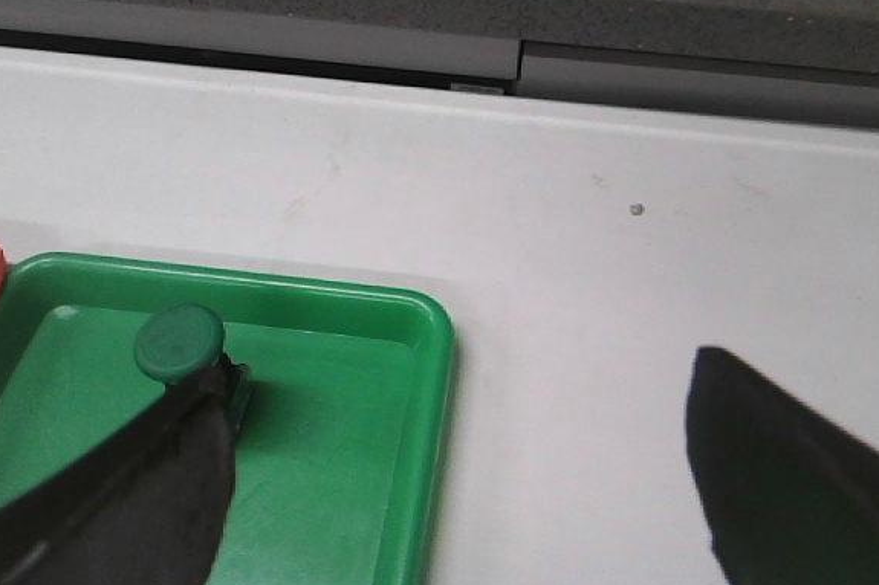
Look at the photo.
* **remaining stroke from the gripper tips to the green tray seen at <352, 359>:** 0.260 m
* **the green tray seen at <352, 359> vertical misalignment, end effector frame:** Down by 0.152 m
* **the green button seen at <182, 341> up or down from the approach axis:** Down
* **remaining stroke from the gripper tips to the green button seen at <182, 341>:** 0.192 m
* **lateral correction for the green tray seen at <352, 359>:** Left by 0.059 m
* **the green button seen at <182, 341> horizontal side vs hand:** Left
